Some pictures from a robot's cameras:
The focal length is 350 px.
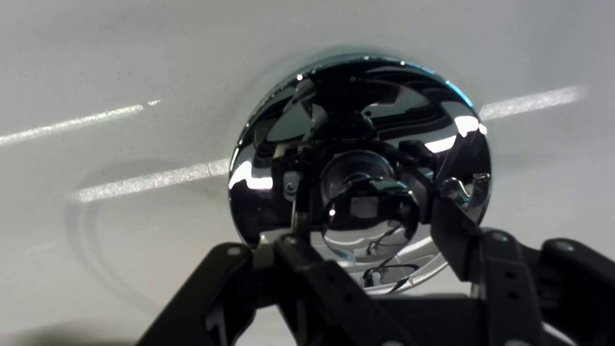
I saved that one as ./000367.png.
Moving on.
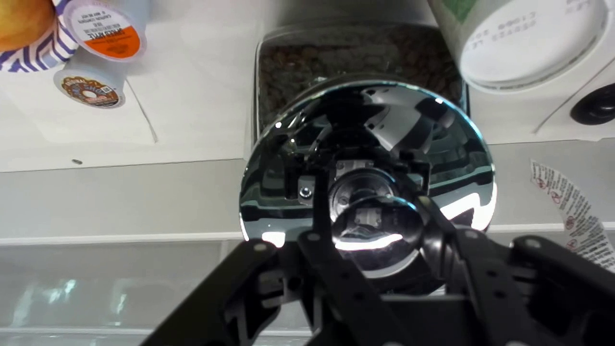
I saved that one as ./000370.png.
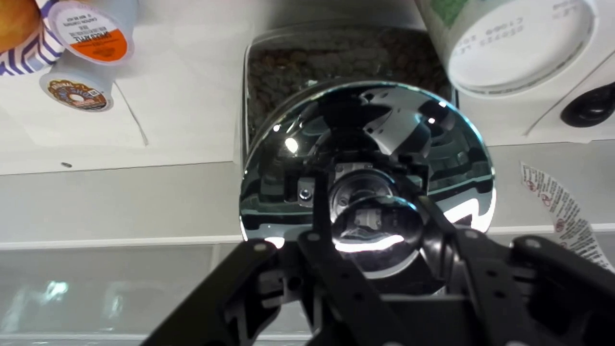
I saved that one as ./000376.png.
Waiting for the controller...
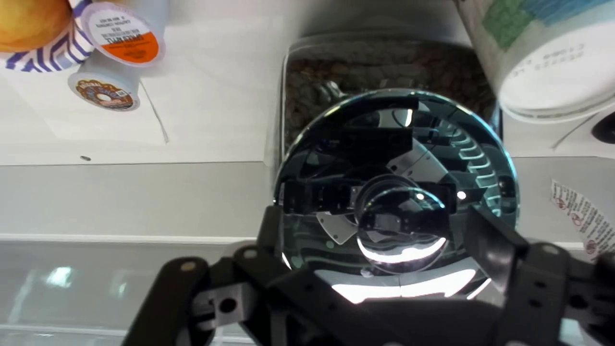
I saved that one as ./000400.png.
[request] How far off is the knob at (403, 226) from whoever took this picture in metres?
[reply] 0.167 m
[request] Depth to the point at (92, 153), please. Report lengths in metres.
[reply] 0.448 m
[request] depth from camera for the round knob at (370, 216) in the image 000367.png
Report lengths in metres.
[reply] 0.159 m
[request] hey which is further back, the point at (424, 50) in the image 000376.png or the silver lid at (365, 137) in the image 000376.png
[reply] The point at (424, 50) in the image 000376.png
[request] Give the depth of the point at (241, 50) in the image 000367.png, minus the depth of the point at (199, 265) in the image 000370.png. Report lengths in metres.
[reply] -0.247 m
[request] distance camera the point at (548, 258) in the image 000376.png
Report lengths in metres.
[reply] 0.110 m
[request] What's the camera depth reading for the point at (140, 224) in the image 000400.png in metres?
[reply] 0.427 m
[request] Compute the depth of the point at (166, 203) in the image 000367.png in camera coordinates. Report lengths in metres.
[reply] 0.185 m
